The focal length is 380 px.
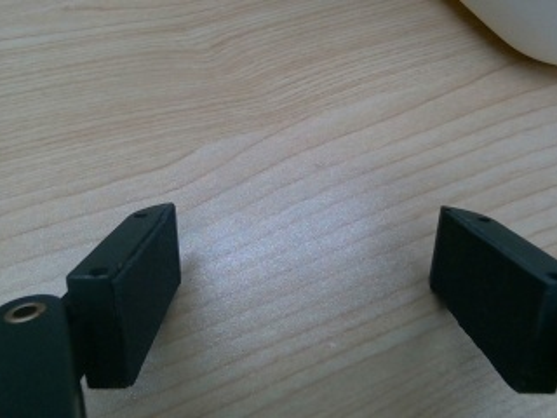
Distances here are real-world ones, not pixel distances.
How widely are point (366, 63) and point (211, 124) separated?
0.081m

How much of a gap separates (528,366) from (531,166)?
0.118 m

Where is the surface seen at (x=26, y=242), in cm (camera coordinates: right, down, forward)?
(-9.1, 1.2, 13.3)

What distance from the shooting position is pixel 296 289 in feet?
0.427

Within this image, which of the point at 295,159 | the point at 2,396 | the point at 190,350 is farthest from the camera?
the point at 295,159

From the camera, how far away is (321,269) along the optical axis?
0.134 m

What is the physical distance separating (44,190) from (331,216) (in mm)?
111

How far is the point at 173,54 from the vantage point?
178 millimetres

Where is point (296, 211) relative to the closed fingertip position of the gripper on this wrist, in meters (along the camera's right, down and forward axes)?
(-0.001, -0.005, 0.031)

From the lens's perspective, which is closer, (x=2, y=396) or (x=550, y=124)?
(x=2, y=396)

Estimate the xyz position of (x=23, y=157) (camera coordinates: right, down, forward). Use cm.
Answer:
(-10.3, -2.1, 14.9)

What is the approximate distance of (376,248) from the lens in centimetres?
13.9

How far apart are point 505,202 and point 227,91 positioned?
125 millimetres

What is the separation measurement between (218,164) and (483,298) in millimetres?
105

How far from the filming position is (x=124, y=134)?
15.6 centimetres

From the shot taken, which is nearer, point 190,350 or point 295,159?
point 190,350

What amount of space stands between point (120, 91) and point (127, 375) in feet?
0.451

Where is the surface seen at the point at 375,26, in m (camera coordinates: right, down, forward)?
(0.050, -0.094, 0.195)

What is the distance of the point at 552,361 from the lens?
2.64 inches

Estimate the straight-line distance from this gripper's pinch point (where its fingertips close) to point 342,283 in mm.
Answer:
31

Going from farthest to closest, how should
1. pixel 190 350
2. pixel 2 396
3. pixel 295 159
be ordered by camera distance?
1. pixel 295 159
2. pixel 190 350
3. pixel 2 396

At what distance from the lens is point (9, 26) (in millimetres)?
182

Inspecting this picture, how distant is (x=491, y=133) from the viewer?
165 millimetres

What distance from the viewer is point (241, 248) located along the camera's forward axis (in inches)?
5.36

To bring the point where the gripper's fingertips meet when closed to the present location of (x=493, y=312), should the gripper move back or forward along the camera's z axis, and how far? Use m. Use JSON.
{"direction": "back", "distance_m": 0.036}

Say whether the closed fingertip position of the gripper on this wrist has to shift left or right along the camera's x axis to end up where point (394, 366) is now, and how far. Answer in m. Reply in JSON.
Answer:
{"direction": "right", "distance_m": 0.029}
